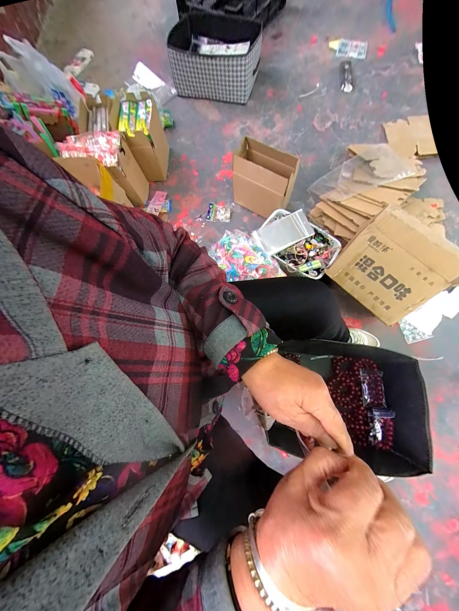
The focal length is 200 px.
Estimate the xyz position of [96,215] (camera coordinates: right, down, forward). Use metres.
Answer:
(-0.099, -0.067, 0.149)

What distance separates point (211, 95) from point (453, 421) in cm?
176.1

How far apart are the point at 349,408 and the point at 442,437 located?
0.328 metres

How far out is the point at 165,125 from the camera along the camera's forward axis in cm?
104.6

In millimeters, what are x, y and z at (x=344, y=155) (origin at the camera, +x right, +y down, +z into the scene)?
(528, -690, 941)

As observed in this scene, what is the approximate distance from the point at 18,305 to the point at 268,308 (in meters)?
0.354

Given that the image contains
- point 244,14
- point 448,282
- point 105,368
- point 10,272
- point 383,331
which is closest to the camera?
point 10,272

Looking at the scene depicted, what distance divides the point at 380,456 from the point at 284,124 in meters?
1.401

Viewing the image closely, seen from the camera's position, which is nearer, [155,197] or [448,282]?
[448,282]

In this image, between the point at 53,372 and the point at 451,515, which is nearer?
the point at 53,372

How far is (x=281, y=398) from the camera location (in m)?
0.194

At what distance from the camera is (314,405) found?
0.629ft

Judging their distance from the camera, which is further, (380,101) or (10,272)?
(380,101)

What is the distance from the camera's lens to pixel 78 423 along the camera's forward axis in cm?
13.1

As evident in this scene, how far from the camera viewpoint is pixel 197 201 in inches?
37.38

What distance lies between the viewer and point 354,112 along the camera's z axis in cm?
104.0

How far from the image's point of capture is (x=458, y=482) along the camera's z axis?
0.654 m

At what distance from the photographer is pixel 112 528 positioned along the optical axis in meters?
0.138

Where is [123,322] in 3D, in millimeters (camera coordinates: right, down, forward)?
(-93, 15, 178)

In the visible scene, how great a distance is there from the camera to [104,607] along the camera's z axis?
159 millimetres

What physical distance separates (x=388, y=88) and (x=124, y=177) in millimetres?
1421

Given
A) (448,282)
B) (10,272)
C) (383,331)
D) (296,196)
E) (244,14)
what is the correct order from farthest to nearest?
(244,14) → (296,196) → (383,331) → (448,282) → (10,272)

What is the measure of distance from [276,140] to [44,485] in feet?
4.373
